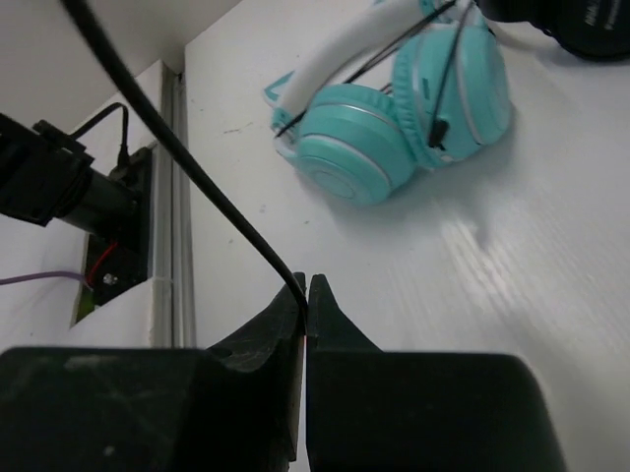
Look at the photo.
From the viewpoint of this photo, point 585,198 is 8 inches away.
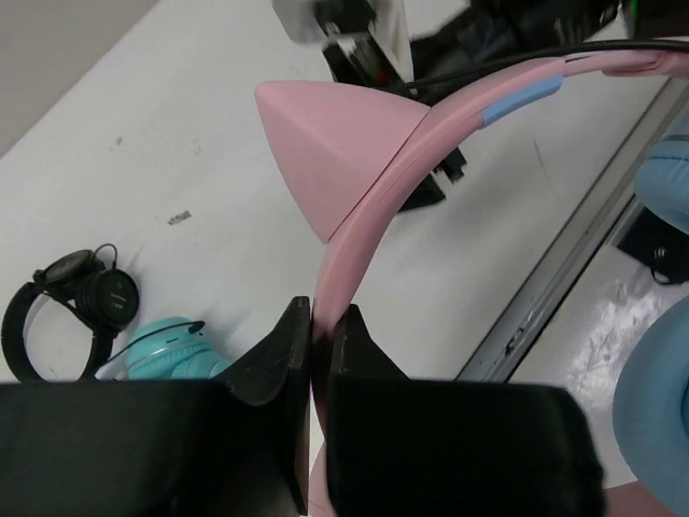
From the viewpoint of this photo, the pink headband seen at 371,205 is 5 inches away.
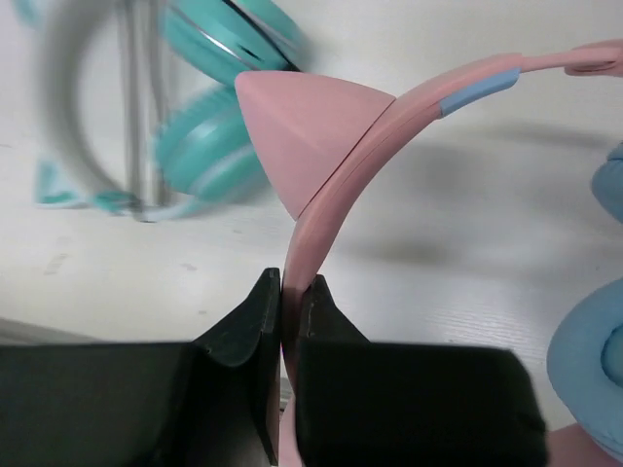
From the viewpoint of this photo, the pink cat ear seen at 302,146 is 5 inches away.
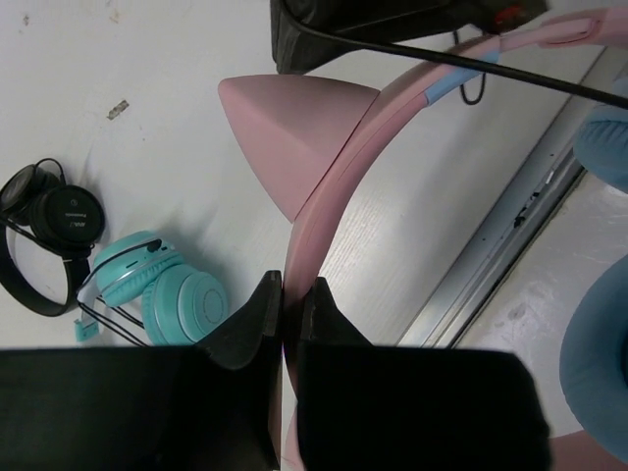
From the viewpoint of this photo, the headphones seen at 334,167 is 5 inches away.
